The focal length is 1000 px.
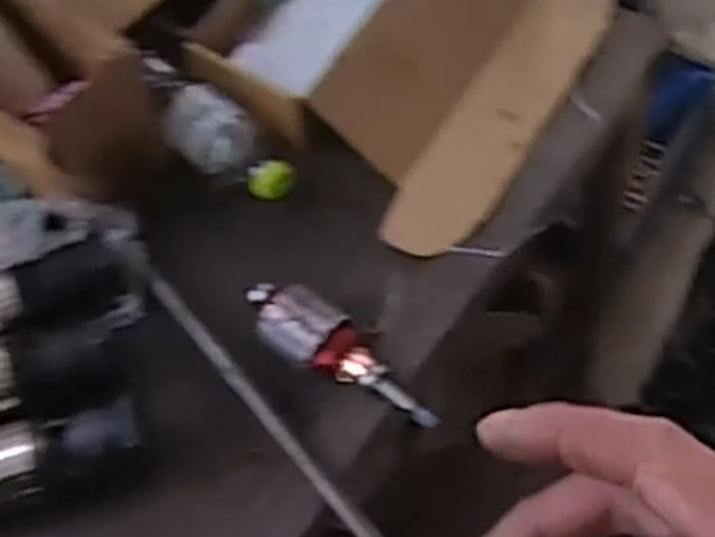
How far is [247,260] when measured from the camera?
33.55 inches

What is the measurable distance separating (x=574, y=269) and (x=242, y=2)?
63.4 cm

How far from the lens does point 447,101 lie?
2.992 feet

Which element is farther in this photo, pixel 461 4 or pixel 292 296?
pixel 461 4

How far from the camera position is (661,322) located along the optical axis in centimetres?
159.3

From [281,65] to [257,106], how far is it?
0.329ft

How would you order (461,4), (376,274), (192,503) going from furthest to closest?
(461,4), (376,274), (192,503)

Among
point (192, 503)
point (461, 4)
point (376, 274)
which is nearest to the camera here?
point (192, 503)

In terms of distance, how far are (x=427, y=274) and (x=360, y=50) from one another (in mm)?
212

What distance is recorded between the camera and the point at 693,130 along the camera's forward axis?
1.602 meters

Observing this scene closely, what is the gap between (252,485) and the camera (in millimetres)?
757

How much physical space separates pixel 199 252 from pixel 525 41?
368 millimetres

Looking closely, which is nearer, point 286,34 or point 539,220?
point 539,220

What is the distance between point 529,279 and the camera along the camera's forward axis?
50.33 inches

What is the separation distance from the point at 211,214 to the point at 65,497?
0.895 ft

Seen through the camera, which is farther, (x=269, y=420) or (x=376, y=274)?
(x=376, y=274)

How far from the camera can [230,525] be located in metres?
0.724

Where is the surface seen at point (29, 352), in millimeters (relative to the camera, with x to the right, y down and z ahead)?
(-238, 61, 738)

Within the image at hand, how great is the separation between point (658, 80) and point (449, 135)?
78.6 centimetres

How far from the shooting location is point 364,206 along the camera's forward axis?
0.869 metres

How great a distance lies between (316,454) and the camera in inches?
29.79

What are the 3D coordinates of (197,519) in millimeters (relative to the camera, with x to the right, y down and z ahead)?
(-113, 179, 723)

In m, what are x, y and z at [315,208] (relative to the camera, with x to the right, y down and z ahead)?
(-0.037, -0.053, 0.874)
